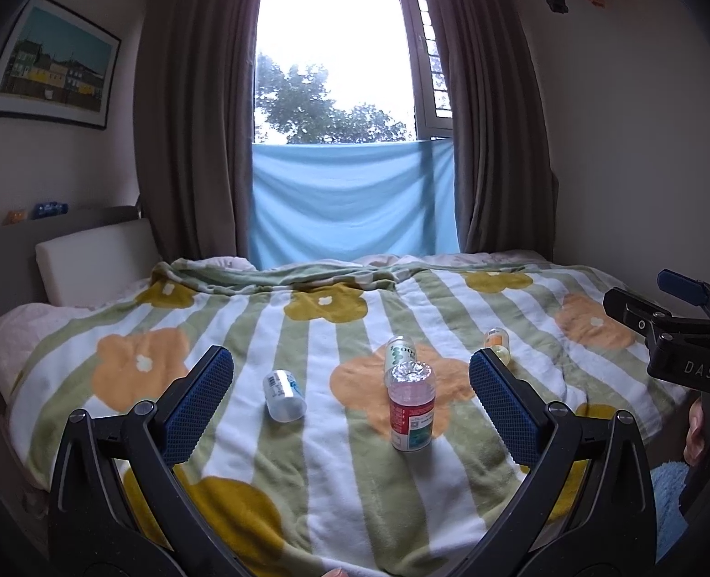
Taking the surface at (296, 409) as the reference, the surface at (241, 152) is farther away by 63.9 cm.
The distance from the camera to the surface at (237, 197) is 112.5 cm.
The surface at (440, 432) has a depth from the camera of 36.7 cm.
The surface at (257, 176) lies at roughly 123.1 cm from the camera.
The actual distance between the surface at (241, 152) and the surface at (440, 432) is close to 122.1 cm.
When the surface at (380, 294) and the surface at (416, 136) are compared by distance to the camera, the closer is the surface at (380, 294).
